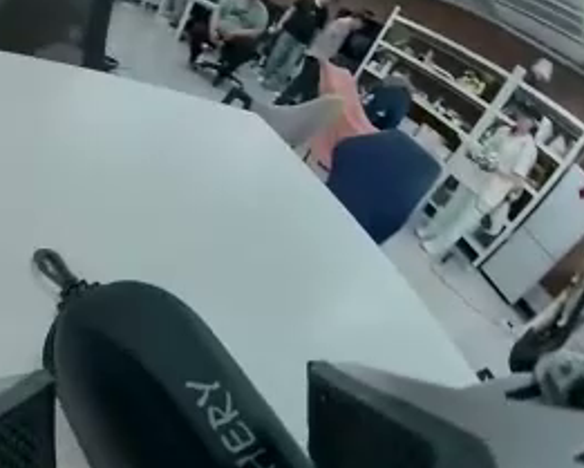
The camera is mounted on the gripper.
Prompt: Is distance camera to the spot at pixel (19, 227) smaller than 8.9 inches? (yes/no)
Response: Yes

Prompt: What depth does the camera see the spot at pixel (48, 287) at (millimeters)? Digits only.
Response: 145

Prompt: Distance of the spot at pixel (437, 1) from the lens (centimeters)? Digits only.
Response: 431.7

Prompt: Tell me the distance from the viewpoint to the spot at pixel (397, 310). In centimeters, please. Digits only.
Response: 34.9

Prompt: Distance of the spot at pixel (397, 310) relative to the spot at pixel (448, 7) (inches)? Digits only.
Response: 215.4

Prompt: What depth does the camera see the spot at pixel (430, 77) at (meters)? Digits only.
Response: 4.417

